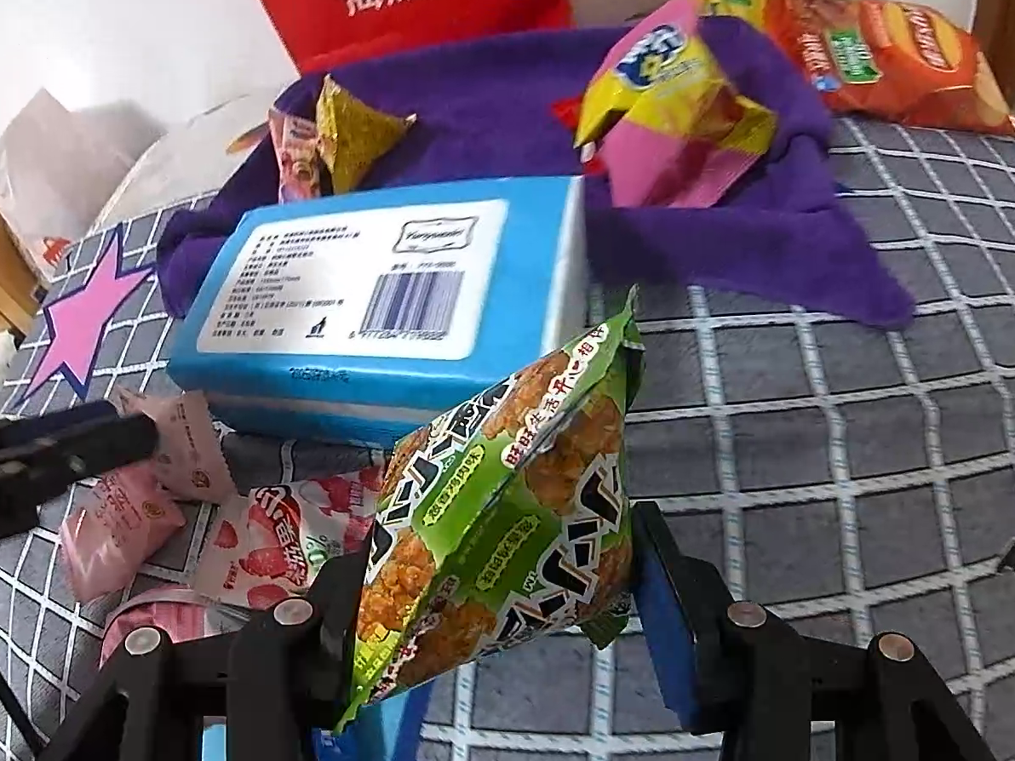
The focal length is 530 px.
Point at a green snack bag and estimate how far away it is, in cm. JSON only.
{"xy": [502, 539], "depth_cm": 7.6}
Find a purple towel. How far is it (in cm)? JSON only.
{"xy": [782, 239], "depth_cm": 17.9}
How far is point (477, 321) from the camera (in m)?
0.148
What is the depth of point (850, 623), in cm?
13.0
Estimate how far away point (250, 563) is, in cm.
16.4
